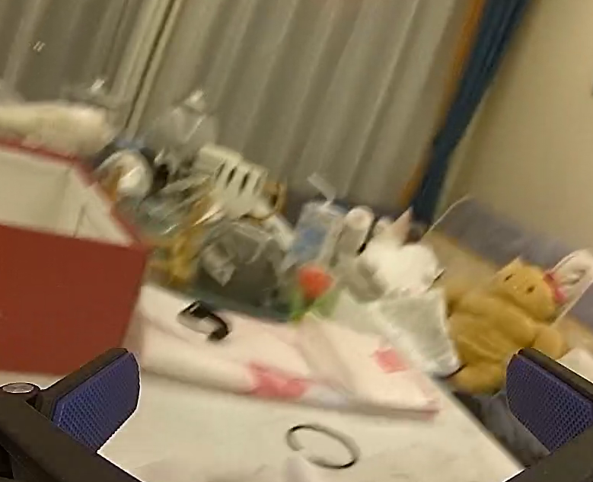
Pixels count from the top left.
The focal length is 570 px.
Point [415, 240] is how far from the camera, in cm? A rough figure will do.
233 cm.

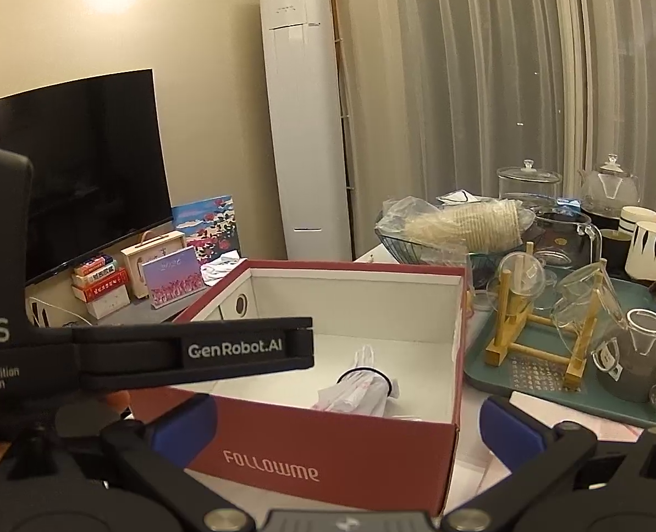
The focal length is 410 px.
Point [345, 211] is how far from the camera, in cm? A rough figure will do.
226 cm.

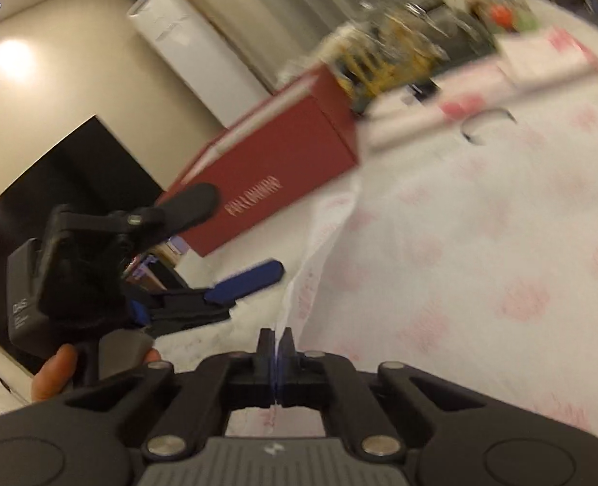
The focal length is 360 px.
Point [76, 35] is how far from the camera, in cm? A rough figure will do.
182 cm.

